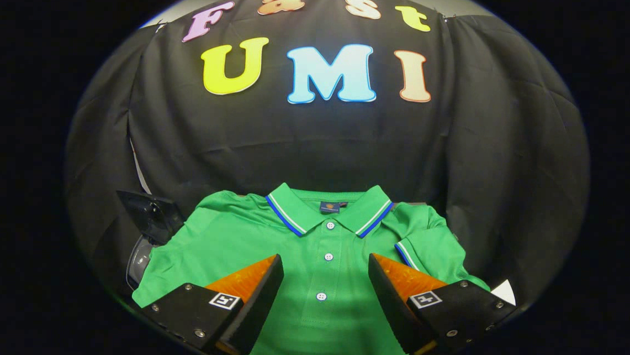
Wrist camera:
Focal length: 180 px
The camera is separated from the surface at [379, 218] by 20.2 centimeters.
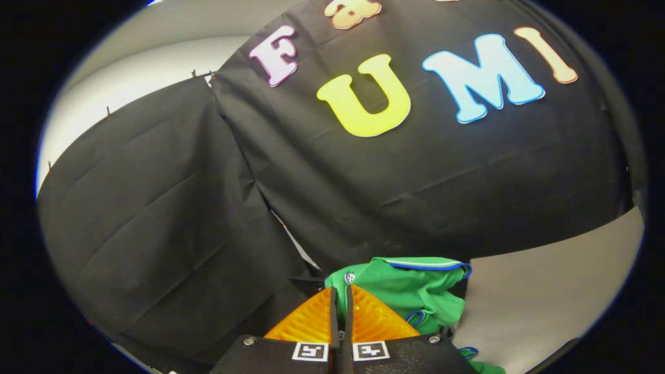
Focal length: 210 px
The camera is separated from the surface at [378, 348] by 6.0 centimeters.
